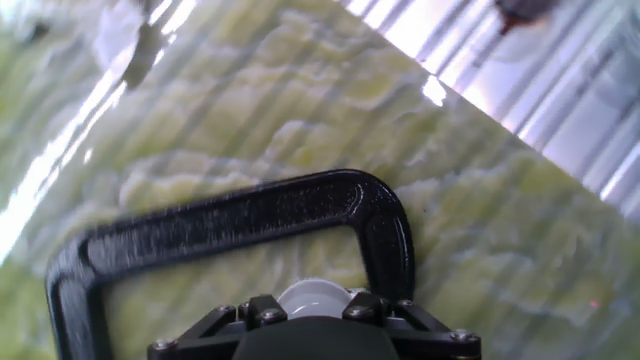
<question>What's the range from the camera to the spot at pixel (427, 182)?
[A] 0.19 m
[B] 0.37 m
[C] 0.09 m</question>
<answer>[B]</answer>
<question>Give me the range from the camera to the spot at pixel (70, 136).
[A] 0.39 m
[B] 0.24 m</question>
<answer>[A]</answer>
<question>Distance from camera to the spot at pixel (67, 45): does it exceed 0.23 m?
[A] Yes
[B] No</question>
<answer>[A]</answer>
